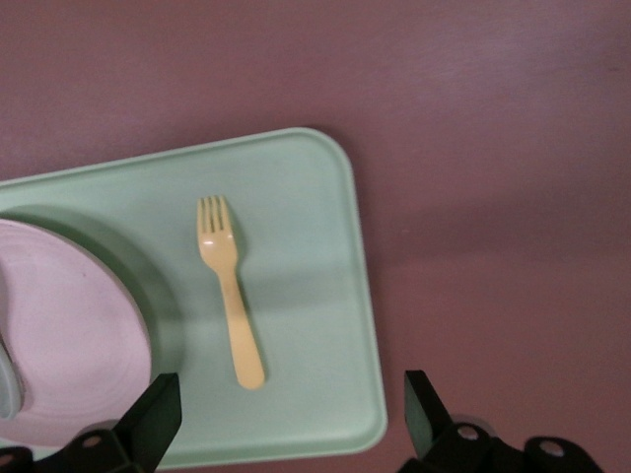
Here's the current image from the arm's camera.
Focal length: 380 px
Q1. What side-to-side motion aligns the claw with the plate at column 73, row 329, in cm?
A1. 18.2 cm to the left.

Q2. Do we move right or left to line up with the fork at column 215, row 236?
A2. Left.

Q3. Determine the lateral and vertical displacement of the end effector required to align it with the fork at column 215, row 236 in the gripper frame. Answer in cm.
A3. 6.0 cm to the left; 4.8 cm up.

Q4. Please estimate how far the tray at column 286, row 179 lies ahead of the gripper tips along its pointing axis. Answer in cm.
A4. About 10.5 cm.

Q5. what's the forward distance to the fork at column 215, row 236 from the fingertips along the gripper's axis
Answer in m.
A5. About 0.111 m.

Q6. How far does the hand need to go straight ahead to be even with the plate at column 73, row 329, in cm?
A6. About 13.5 cm.

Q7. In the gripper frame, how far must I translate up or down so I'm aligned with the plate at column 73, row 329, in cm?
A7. 2.8 cm down.

